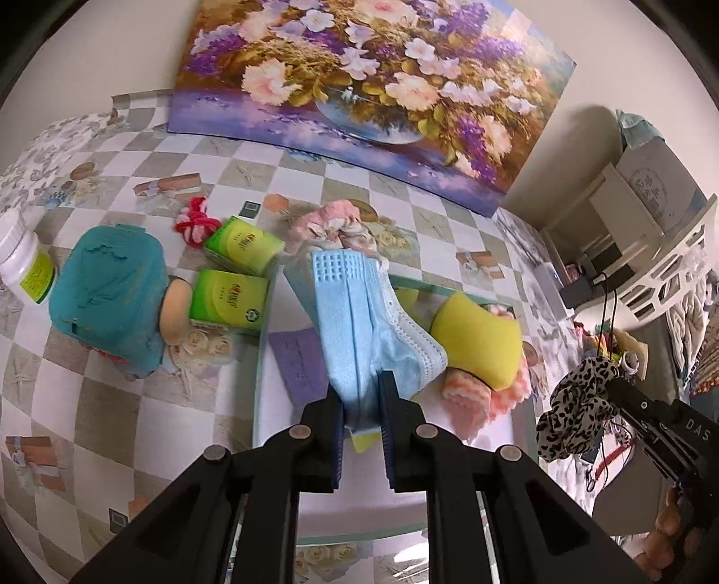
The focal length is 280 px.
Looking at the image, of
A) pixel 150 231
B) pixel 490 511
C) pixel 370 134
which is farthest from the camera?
pixel 370 134

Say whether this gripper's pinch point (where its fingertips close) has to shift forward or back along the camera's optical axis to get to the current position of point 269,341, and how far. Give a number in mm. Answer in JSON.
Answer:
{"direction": "forward", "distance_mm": 90}

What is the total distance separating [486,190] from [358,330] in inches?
17.86

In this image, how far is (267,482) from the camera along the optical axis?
57mm

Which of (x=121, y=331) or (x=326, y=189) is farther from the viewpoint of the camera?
(x=326, y=189)

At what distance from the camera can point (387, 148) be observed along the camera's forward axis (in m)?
0.371

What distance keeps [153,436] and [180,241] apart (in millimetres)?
189

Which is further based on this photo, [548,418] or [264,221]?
[264,221]

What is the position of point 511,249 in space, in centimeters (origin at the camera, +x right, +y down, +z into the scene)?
(28.2, -10.9, 44.6)

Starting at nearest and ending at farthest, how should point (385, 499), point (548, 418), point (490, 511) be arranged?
point (490, 511)
point (548, 418)
point (385, 499)

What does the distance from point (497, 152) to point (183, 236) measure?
482mm

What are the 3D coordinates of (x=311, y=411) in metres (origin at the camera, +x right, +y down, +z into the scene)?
(-0.017, 0.037, 0.093)

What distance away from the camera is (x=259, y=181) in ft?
0.999

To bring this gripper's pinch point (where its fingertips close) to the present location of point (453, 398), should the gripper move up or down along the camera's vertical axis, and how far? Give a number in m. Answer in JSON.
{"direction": "down", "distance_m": 0.050}

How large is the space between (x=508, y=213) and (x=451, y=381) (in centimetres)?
47.4

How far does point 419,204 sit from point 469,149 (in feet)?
0.449

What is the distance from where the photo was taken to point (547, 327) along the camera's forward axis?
39.6 centimetres

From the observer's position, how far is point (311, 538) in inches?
6.02

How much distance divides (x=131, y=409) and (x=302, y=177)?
1.086 ft

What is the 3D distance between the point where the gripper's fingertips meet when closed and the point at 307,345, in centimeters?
10.1

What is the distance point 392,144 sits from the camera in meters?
0.366

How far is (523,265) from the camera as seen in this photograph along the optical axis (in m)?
0.450

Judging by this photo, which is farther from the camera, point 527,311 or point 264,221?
point 527,311

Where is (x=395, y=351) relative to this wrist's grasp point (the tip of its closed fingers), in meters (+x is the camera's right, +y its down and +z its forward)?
(0.017, -0.015, -0.009)

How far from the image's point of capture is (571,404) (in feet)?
0.488

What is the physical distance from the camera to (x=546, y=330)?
1.284ft

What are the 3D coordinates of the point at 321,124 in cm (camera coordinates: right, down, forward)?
(-5.3, -26.8, 33.4)
